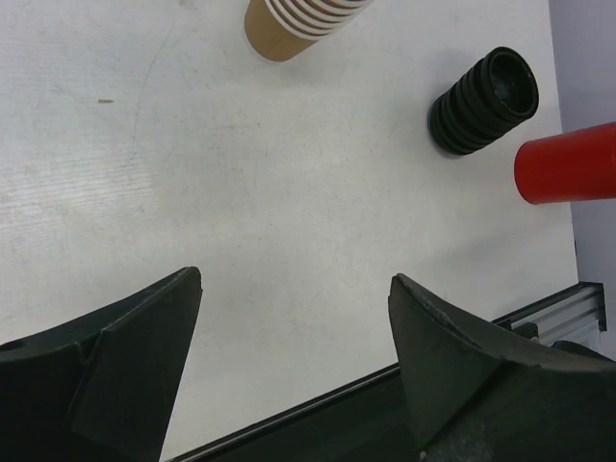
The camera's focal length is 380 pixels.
| range to the surface at (270, 280) | 0.416 m. |
| Euclidean the surface at (416, 267)–the surface at (161, 270) | 0.323 m. |
| estimated 3D distance, the surface at (270, 280) to the surface at (367, 225) | 0.142 m. |
